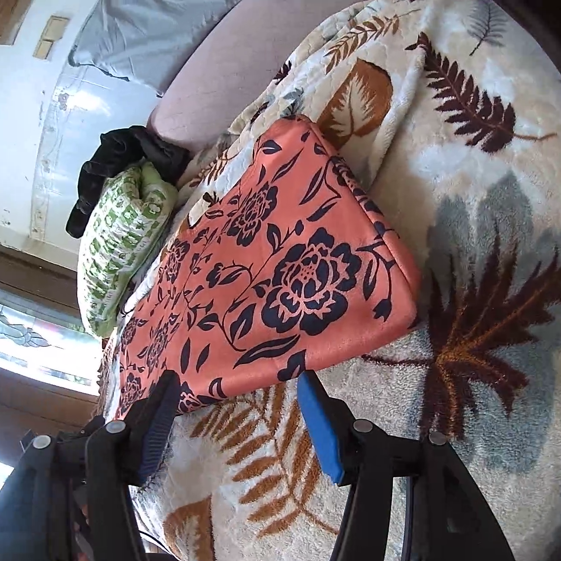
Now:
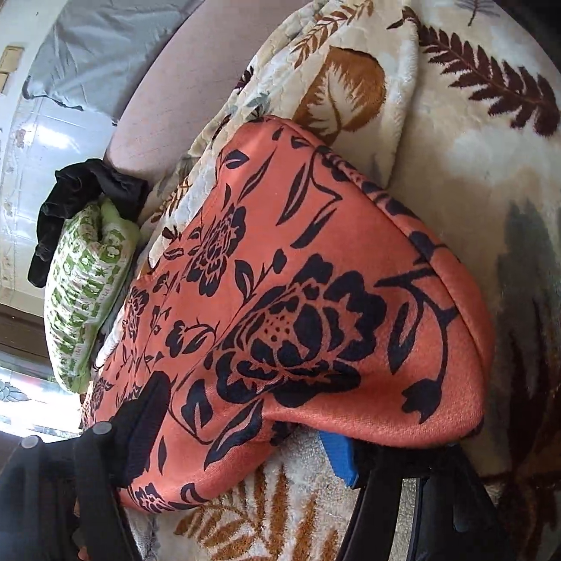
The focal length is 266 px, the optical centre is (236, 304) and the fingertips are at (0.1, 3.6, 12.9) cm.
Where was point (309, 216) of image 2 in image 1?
[320, 203]
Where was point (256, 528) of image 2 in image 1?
[261, 412]
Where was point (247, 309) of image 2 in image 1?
[278, 257]
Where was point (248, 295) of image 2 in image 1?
[276, 247]
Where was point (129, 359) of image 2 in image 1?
[166, 298]
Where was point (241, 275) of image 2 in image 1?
[271, 234]
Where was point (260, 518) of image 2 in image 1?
[265, 402]
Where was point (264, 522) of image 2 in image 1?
[267, 405]
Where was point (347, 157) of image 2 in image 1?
[351, 161]
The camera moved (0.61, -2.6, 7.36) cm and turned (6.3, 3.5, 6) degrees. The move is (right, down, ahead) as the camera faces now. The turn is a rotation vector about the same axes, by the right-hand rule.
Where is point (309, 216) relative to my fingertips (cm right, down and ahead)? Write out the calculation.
In image 1: (320, 203)
Lens distortion: too large to triangulate
Estimated depth ≈ 11.9 cm
Right of the camera ≈ 3.5 cm
Down from the camera ≈ -4.2 cm
From the fingertips = (right, down, depth) − fingertips = (3.5, -4.2, 11.9) − (0.1, 3.6, 12.9) = (3.4, -7.8, -1.0) cm
If I closed now, would that point be between the fingertips? no
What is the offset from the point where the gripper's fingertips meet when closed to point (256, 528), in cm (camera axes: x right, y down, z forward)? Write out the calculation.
In image 1: (261, 412)
Lens distortion: too large to triangulate
Estimated depth ≈ 11.2 cm
Right of the camera ≈ 1.1 cm
Down from the camera ≈ 12.9 cm
From the fingertips = (right, down, depth) − fingertips = (1.1, 12.9, 11.2) − (0.1, 3.6, 12.9) = (1.0, 9.3, -1.7) cm
If I closed now, would that point be between the fingertips? no
